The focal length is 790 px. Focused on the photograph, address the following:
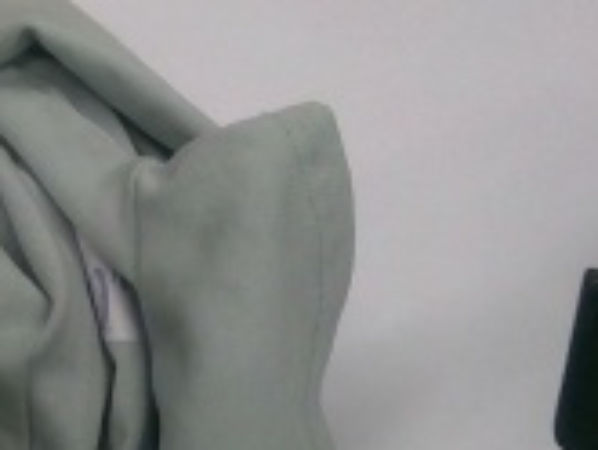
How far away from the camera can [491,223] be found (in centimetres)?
32.4

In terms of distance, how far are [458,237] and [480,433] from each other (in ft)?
0.251

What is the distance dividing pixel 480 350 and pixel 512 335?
0.58 inches

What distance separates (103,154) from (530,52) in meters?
0.252

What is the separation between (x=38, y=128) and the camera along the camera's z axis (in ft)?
0.645

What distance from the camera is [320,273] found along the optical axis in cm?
19.0

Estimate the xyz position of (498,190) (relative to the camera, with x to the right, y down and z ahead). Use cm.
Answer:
(7.6, -1.3, 33.4)

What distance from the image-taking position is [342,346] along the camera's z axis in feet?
0.904

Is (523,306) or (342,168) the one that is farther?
(523,306)

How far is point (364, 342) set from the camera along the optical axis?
0.279m

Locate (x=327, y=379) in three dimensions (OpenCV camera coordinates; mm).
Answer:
(9, 51, 267)

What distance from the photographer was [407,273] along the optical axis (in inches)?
11.80

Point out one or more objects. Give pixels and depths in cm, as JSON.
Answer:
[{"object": "cloth", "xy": [85, 404], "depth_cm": 16.5}]

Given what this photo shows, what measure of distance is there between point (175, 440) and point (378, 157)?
0.189 m

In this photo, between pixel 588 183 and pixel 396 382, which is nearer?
pixel 396 382

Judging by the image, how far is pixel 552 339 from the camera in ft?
0.987

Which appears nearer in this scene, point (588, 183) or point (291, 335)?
point (291, 335)

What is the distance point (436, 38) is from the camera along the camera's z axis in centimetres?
37.8
